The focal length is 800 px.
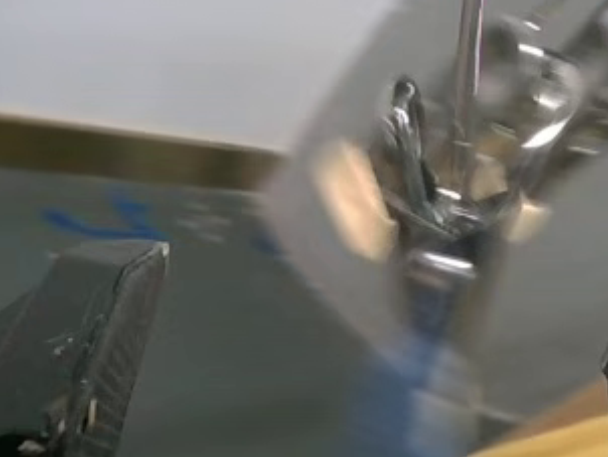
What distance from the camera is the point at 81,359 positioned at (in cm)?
6.8

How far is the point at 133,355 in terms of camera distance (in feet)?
0.277

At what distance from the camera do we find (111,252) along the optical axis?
8.5 cm

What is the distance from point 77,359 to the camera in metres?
0.068

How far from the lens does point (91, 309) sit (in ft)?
0.244

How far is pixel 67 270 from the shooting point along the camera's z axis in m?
0.079

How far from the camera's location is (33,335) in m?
0.071

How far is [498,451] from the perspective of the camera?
0.368 m

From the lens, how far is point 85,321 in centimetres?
7.3
